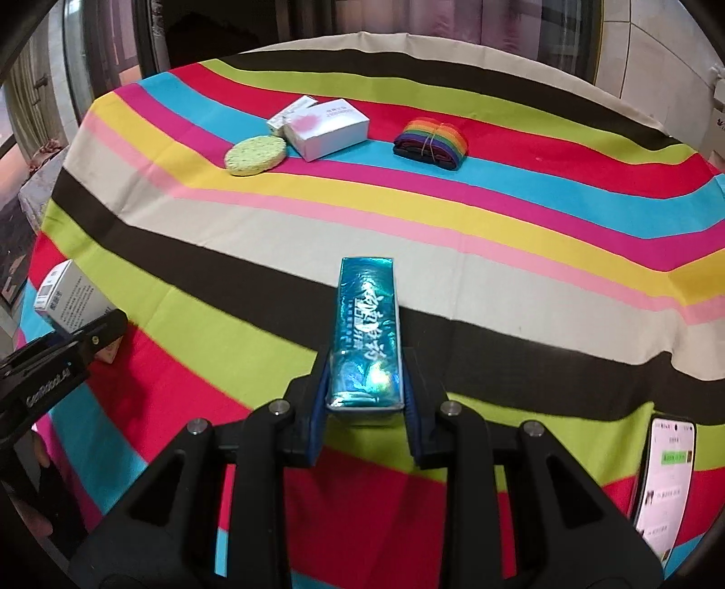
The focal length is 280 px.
(1) Checking: how far is the pink blotch at x=306, y=122 from my camera right now?
Solution: 280 mm, roughly.
(2) Which is the more distant of the boldly striped cloth at x=453, y=236 and the point at x=186, y=382?
Solution: It would be the boldly striped cloth at x=453, y=236.
(3) How much distance separates the camera from the point at x=343, y=488?
Solution: 97 mm from the camera.
(4) Camera distance of the point at x=195, y=239?
Solution: Roughly 208 mm.
